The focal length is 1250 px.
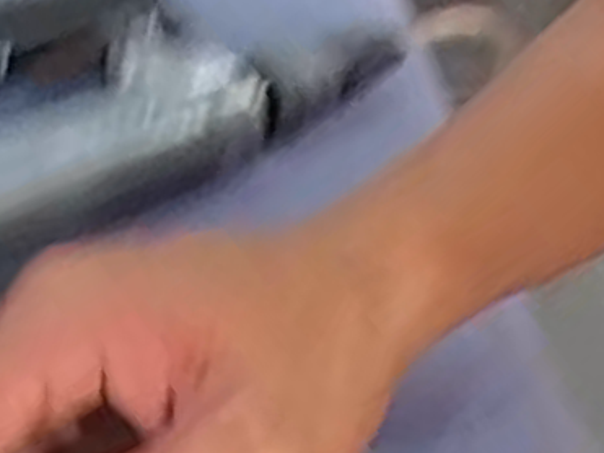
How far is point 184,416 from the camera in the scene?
249 millimetres

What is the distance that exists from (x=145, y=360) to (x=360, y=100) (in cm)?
21.9

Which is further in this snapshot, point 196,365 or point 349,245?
point 349,245

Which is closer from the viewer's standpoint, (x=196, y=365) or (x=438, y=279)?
(x=196, y=365)

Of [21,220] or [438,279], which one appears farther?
[21,220]

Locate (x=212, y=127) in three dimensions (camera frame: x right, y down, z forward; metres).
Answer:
(-0.029, -0.032, 0.404)

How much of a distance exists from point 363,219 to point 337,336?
3.7 centimetres

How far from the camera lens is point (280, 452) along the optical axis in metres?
0.246

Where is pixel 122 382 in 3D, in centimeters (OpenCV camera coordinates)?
(-3.6, 3.2, 25.3)

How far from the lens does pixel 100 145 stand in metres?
0.380

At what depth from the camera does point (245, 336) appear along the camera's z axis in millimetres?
257

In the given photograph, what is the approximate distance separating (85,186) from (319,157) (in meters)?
0.100

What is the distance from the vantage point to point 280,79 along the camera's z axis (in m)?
0.427

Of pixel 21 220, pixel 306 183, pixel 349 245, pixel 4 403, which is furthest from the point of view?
pixel 306 183

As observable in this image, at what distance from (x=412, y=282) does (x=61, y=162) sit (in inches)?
5.33

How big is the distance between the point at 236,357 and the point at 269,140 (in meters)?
0.177

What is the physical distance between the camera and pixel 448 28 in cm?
51.3

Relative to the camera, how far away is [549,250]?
308 millimetres

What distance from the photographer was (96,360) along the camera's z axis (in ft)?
0.828

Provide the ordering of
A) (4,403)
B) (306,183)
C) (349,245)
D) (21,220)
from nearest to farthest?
1. (4,403)
2. (349,245)
3. (21,220)
4. (306,183)

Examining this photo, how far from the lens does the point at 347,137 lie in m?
0.452

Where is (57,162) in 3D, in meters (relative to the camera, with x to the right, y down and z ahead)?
(-0.073, -0.019, 0.371)

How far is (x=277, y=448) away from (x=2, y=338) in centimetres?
6.0
